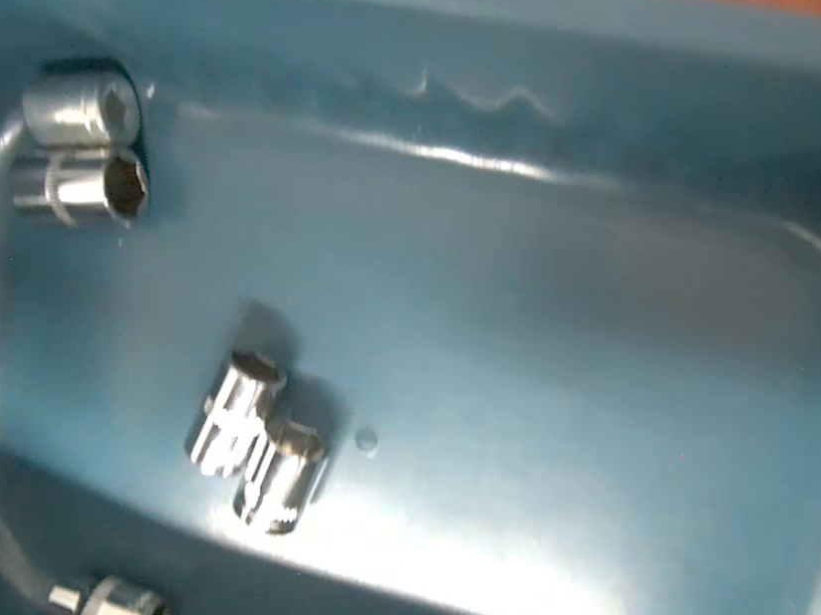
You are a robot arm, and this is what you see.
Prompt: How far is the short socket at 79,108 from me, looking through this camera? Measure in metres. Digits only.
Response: 0.145

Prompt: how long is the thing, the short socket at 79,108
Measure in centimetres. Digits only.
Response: 2.5

